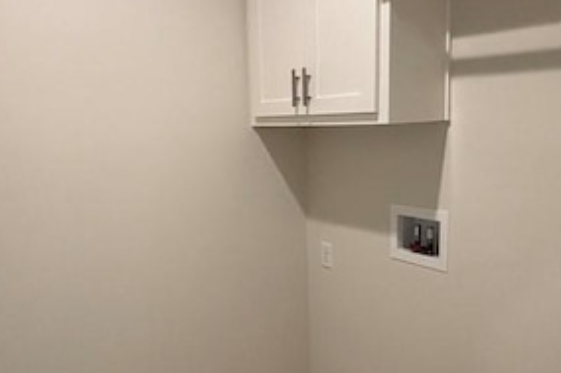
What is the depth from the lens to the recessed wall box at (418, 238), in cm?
184.1
